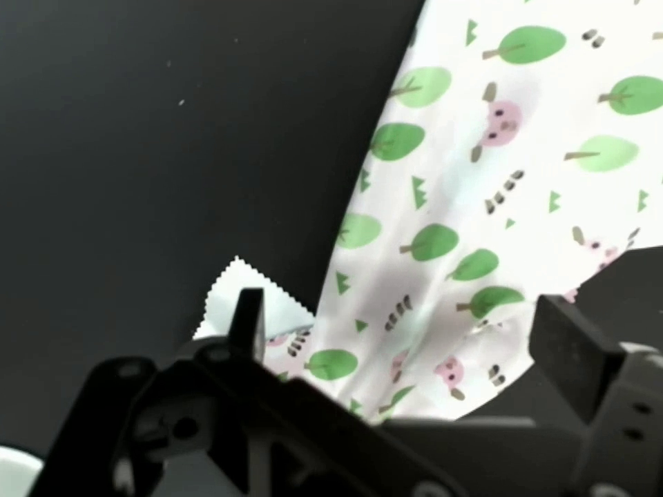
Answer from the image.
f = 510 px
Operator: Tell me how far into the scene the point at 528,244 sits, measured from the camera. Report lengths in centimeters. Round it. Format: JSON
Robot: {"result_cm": 18}
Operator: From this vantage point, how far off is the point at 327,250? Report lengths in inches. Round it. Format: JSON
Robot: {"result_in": 8}
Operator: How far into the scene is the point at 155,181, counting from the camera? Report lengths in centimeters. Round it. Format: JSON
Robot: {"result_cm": 19}
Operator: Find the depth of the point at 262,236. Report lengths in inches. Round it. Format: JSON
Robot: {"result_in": 8}
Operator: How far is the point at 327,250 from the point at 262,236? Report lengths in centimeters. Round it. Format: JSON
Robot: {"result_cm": 3}
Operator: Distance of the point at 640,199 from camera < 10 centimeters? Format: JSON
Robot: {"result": false}
